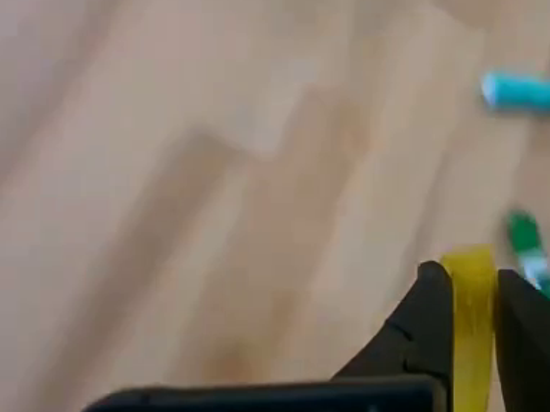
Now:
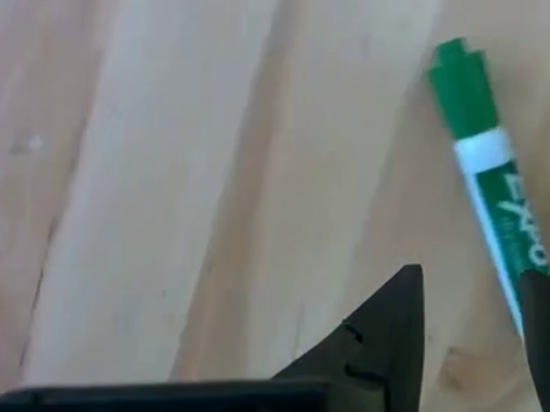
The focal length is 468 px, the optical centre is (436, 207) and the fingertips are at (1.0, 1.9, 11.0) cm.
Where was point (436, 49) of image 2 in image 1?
[511, 214]
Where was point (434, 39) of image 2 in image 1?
[508, 210]
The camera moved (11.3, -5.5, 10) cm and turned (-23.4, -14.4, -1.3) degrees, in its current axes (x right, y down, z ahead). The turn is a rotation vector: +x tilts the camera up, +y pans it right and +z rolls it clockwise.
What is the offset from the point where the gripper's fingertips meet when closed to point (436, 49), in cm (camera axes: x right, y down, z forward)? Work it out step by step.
Match in image 1: (511, 214)
Lens distortion: small
With the camera's turn undone = (511, 214) rotated by (23.4, 14.4, 1.3) degrees = (656, 7)
Disparity in x = 656 − 436 = 220 px
Pixels from centre = 656 − 436 = 220 px
Depth = (focal length × move right − pixels from centre × move ahead) / disparity = (468 × 11.3 − 220 × 10) / 220 = (5288.4 − 2200) / 220 = 3088.4 / 220 = 14.0 cm
Right of the camera = (x − centre x) × depth / focal length = (436 − 436) × 14.0 / 468 = 0.0 cm
Down from the camera = (y − centre y) × depth / focal length = (49 − 207) × 14.0 / 468 = -4.7 cm
From the fingertips = (right, down, depth) − fingertips = (0.0, -4.7, 14.0) − (1.0, 1.9, 11.0) = (-1.0, -6.6, 3.0) cm
Is that point where the fingertips would close? no
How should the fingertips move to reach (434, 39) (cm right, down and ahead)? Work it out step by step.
Match in image 1: (508, 210)
Lens distortion: small
With the camera's turn undone = (508, 210) rotated by (23.4, 14.4, 1.3) degrees = (653, 2)
Disparity in x = 653 − 434 = 219 px
Pixels from centre = 653 − 436 = 217 px
Depth = (focal length × move right − pixels from centre × move ahead) / disparity = (468 × 11.3 − 217 × 10) / 219 = (5288.4 − 2170) / 219 = 3118.4 / 219 = 14.2 cm
Right of the camera = (x − centre x) × depth / focal length = (434 − 436) × 14.2 / 468 = -0.1 cm
Down from the camera = (y − centre y) × depth / focal length = (39 − 207) × 14.2 / 468 = -5.1 cm
From the fingertips = (right, down, depth) − fingertips = (-0.1, -5.1, 14.2) − (1.0, 1.9, 11.0) = (-1.1, -7.0, 3.2) cm
Is that point where the fingertips would close? no
